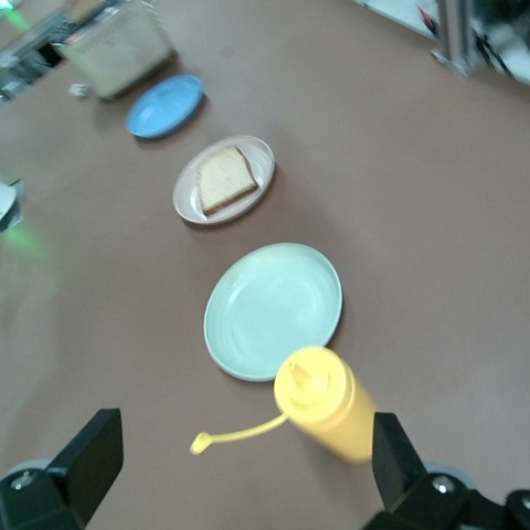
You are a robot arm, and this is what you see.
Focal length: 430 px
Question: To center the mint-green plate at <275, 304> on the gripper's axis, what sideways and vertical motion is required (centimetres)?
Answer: right 1; down 4

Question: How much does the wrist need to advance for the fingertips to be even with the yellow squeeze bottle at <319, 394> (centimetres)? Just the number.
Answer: 15

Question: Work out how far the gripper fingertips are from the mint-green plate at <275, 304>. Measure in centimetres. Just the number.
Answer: 42

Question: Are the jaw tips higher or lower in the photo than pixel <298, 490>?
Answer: higher

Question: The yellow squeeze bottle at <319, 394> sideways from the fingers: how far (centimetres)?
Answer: right 4

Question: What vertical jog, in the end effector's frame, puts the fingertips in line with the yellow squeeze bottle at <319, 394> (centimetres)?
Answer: down 6

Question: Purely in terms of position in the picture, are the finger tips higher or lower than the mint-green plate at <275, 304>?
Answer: lower

